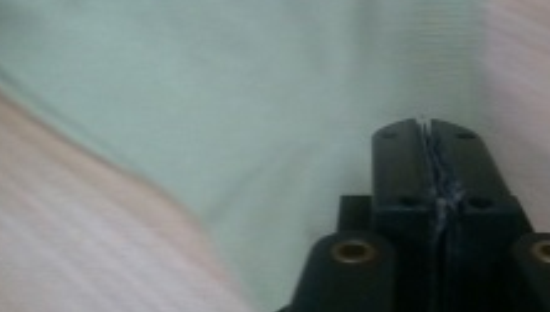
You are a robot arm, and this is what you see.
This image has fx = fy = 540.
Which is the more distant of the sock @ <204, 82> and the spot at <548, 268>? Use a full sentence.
Of the sock @ <204, 82> and the spot at <548, 268>, the more remote from the camera is the sock @ <204, 82>.

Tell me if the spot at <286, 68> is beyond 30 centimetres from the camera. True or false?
False

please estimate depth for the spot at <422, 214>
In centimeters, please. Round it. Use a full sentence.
The distance between the lens and the spot at <422, 214> is 8 centimetres.

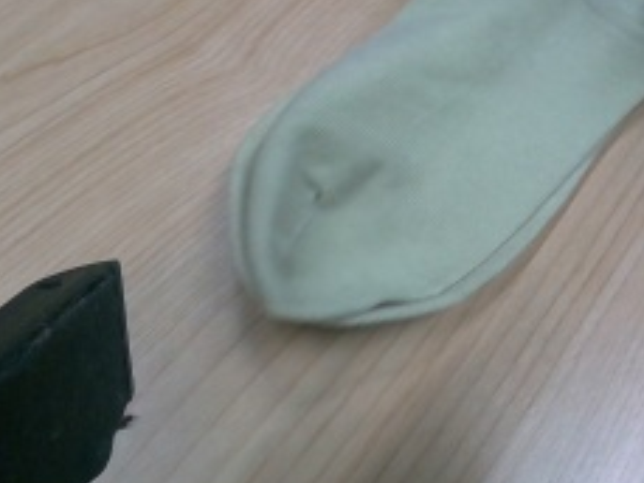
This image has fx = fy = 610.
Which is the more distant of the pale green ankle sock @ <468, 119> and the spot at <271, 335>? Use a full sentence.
Of the pale green ankle sock @ <468, 119> and the spot at <271, 335>, the more remote from the camera is the pale green ankle sock @ <468, 119>.

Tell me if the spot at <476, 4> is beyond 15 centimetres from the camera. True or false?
True

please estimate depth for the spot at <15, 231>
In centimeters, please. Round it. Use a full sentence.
The distance between the lens and the spot at <15, 231> is 16 centimetres.

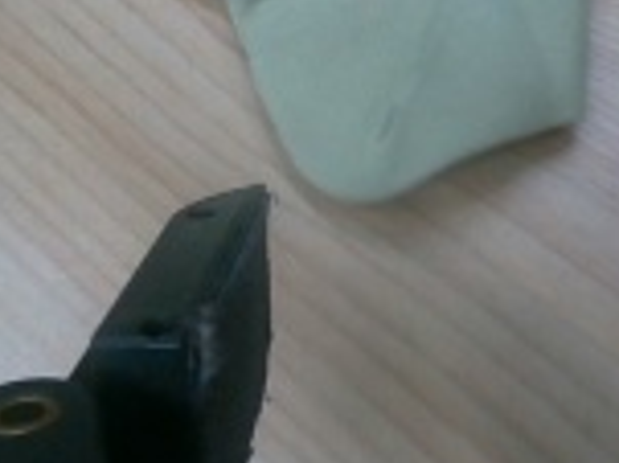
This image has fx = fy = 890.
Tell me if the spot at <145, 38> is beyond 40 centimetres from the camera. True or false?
False

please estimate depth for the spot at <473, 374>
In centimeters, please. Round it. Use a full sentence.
The distance between the lens and the spot at <473, 374> is 16 centimetres.

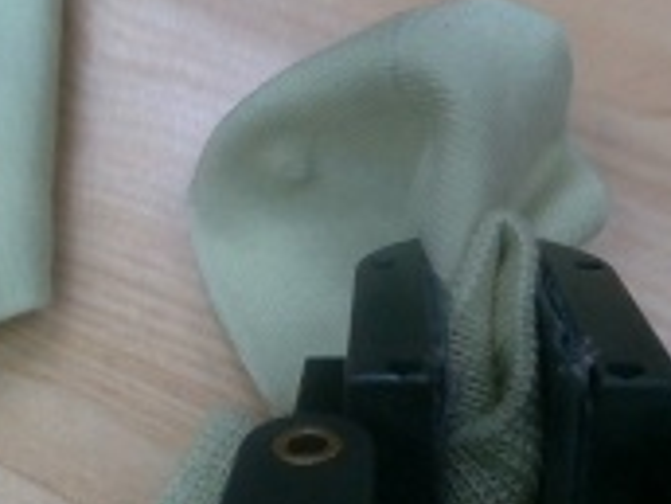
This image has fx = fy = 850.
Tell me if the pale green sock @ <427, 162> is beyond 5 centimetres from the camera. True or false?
True

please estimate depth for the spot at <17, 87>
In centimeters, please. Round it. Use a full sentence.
The distance between the lens and the spot at <17, 87> is 13 centimetres.

